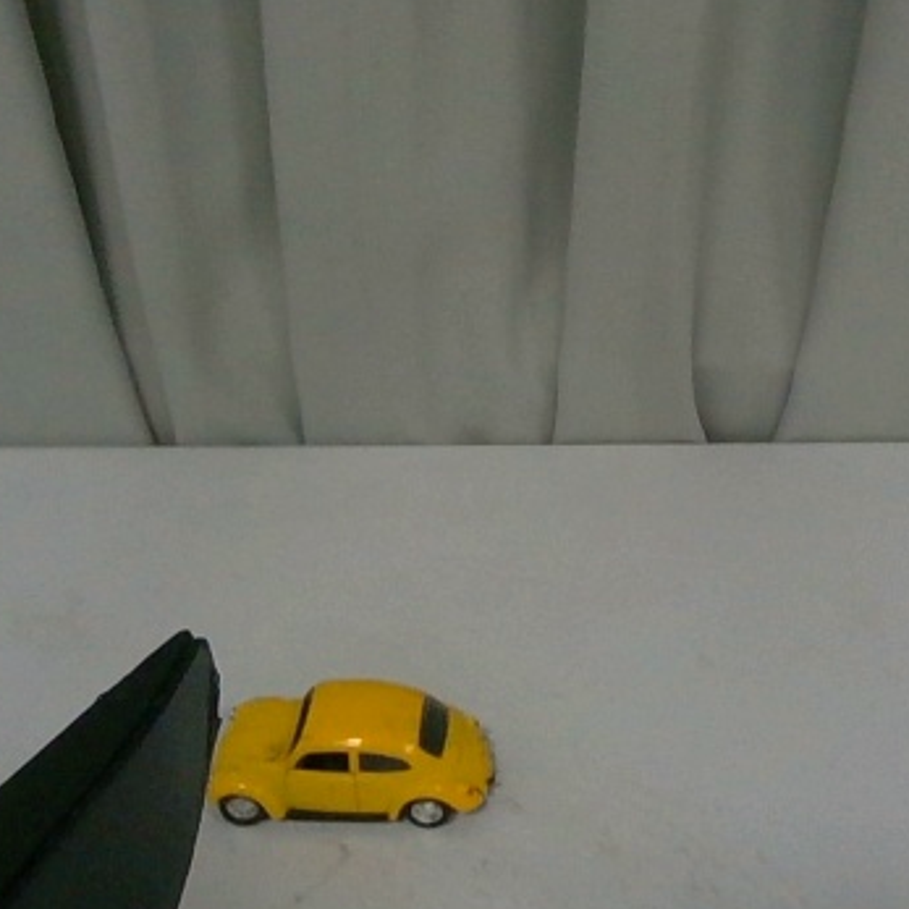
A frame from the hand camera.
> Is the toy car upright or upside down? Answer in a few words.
It is upright.
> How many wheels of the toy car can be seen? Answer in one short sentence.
Two of the car's wheels can be seen.
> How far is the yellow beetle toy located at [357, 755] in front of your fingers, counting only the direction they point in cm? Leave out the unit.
15.8
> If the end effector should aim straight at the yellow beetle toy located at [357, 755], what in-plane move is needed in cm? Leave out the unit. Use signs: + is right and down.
[-5.6, 19.6]
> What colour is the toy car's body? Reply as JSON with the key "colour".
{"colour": "yellow"}
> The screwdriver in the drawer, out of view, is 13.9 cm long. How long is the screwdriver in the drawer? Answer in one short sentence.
The screwdriver in the drawer is 13.9 cm long.
